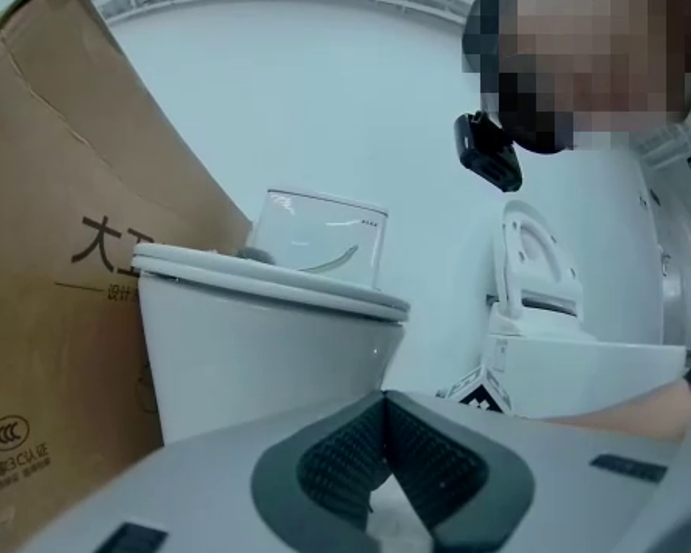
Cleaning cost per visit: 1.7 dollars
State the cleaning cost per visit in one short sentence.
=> The cleaning cost per visit is 1.7 dollars.
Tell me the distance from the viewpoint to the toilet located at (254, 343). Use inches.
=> 5.8 inches
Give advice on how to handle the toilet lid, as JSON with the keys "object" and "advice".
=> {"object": "toilet lid", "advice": "Grip it by the front edge, lift it slowly, and lower it gently so that it doesn't slam."}
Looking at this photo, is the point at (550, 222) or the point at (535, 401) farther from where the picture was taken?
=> the point at (550, 222)
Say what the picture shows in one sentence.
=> A gripper with dark, textured fingers is in front of a white toilet with its lid down, with a large cardboard box on the left and a person with a blurred face on the right.
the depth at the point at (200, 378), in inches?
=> 5.7 inches
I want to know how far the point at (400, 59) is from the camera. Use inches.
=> 41.0 inches
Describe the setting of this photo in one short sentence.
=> It is an indoor space with plain pale walls and bathroom fixtures.
